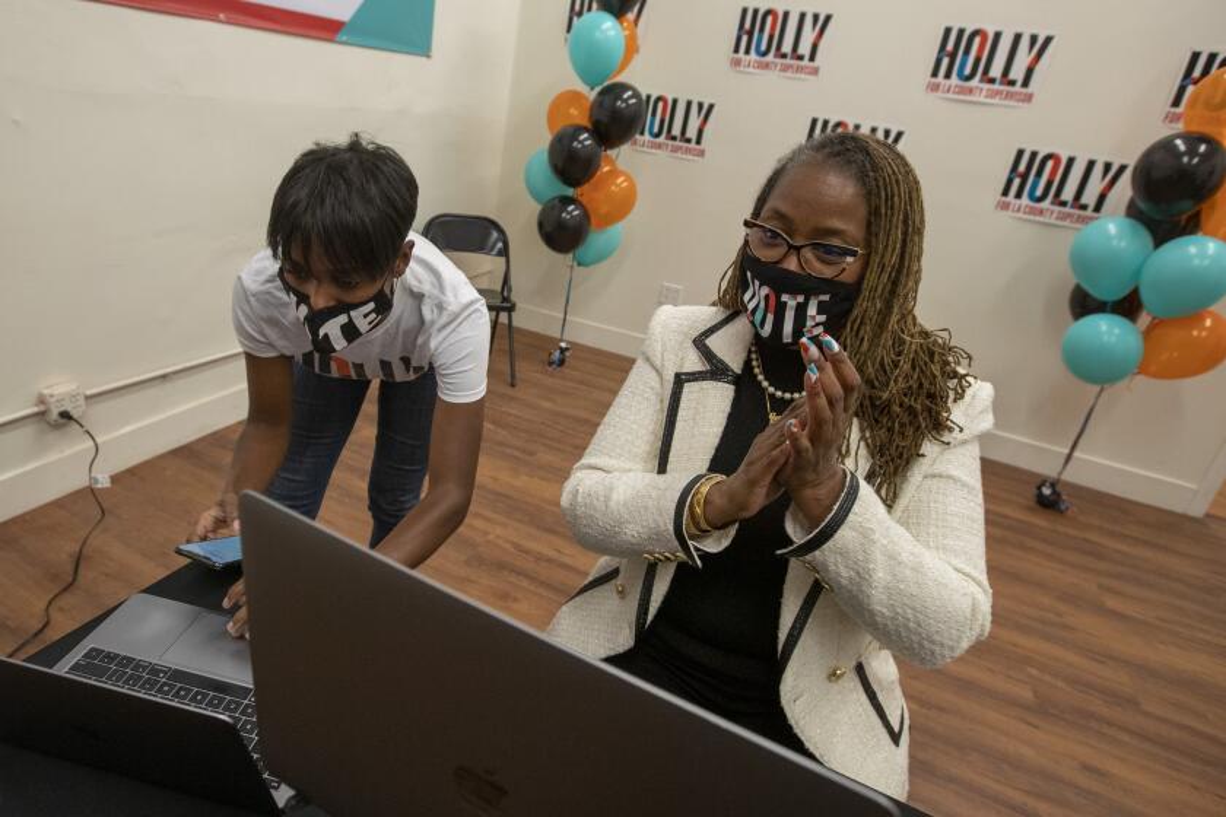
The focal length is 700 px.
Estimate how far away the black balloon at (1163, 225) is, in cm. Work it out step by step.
Endpoints: (1124, 213), (1199, 228)
Physical size ≈ 30.3 cm
Size in pixels = √((1199 - 1124)² + (228 - 213)²) = 76 px
Depth = focal length × physical size / size in pixels = 700 × 30.3 / 76 = 279.1 cm
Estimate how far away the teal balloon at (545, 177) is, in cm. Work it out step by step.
Endpoints: (538, 149), (567, 195)
Physical size ≈ 28.2 cm
Size in pixels = √((567 - 538)² + (195 - 149)²) = 54 px
Depth = focal length × physical size / size in pixels = 700 × 28.2 / 54 = 365.6 cm
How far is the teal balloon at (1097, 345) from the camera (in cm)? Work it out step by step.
Endpoints: (1060, 349), (1143, 349)
Physical size ≈ 34.1 cm
Size in pixels = 1143 - 1060 = 83 px
Depth = focal length × physical size / size in pixels = 700 × 34.1 / 83 = 287.6 cm
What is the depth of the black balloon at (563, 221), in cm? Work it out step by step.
Endpoints: (563, 195), (563, 255)
Physical size ≈ 29.3 cm
Size in pixels = 255 - 195 = 60 px
Depth = focal length × physical size / size in pixels = 700 × 29.3 / 60 = 341.8 cm
